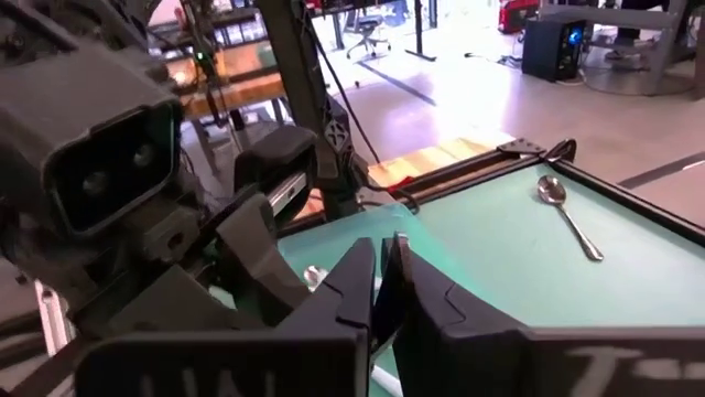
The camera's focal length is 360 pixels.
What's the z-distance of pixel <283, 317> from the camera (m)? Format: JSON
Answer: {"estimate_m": 0.128}
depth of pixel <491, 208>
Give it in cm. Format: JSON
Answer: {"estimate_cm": 55.0}
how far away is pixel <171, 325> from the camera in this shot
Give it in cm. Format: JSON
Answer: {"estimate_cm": 11.0}
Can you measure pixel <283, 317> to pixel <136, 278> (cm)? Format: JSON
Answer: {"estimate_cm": 5.1}
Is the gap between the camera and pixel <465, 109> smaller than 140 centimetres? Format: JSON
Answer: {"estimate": false}
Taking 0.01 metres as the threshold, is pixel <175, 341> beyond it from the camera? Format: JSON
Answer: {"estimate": true}
